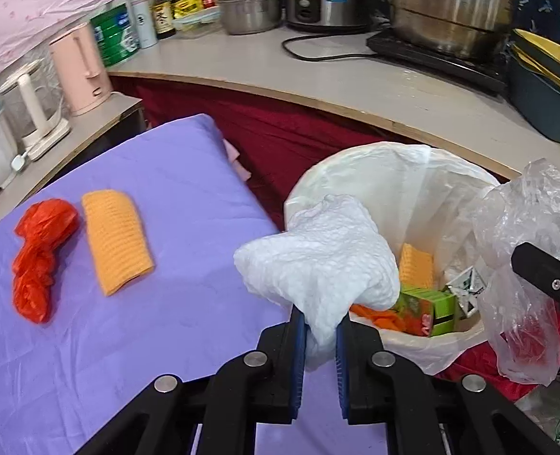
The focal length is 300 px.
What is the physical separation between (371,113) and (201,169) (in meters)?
0.237

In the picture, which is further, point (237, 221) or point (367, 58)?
point (367, 58)

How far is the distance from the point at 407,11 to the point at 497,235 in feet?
1.578

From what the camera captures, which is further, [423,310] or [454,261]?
[454,261]

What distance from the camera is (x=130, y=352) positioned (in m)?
0.227

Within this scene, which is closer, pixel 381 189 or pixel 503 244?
pixel 503 244

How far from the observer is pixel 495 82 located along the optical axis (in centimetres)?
35.6

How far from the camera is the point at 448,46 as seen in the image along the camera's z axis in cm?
39.1

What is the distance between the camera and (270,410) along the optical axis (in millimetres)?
65

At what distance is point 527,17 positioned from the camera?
424 millimetres

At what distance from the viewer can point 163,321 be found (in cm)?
24.6

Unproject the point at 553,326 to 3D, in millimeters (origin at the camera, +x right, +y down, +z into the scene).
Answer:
(146, 56, 102)

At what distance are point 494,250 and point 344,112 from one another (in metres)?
0.299

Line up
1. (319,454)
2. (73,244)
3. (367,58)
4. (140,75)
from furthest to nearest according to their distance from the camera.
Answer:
(140,75) → (367,58) → (73,244) → (319,454)

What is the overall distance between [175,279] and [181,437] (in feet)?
0.742

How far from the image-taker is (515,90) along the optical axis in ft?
1.140

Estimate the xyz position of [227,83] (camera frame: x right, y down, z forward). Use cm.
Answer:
(-9.9, -25.1, 47.0)

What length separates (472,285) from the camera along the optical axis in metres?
0.256

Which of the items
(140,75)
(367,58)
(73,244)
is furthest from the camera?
(140,75)

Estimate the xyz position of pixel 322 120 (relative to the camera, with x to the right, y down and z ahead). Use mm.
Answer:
(66, -173, 449)

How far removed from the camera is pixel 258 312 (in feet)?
0.811

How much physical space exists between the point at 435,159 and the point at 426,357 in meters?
0.237

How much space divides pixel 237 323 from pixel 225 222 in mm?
115
